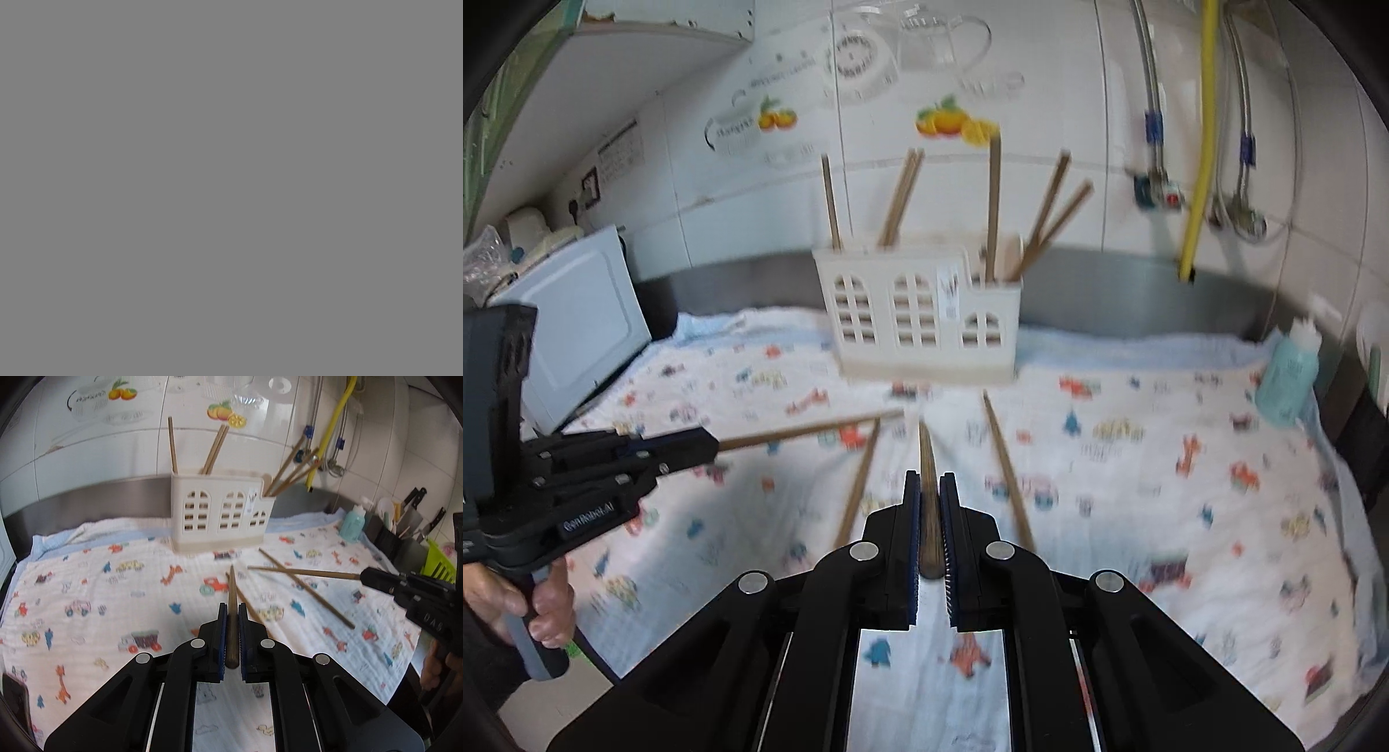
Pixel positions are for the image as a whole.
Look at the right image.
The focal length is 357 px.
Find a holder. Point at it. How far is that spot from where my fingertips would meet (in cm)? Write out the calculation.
Where the fingertips would meet: at (928, 492), depth ≈ 12.9 cm
Holder: at (921, 325), depth ≈ 32.8 cm
Forward = object depth - fingertip depth = 32.8 - 12.9 = 19.9 cm
Right of the fingertips ≈ -0.5 cm
Down from the fingertips ≈ -10.1 cm
Total distance = √(forward² + right² + down²) = √(19.9² + (-0.5)² + (-10.1)²) = 22.3 cm
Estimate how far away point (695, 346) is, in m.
0.490
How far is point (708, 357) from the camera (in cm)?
45.6
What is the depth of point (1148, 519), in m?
0.214
